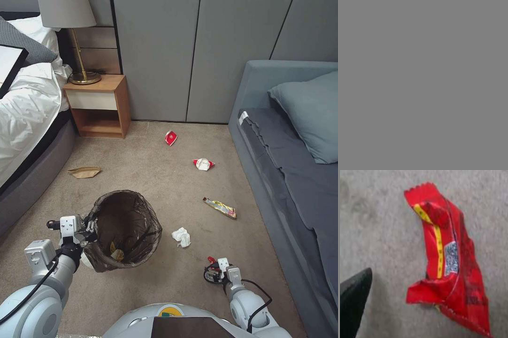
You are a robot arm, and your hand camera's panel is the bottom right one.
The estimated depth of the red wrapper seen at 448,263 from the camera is 5 inches.
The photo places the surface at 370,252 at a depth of 5 inches.
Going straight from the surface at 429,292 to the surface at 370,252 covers 2 inches.
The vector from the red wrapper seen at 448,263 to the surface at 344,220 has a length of 3 inches.
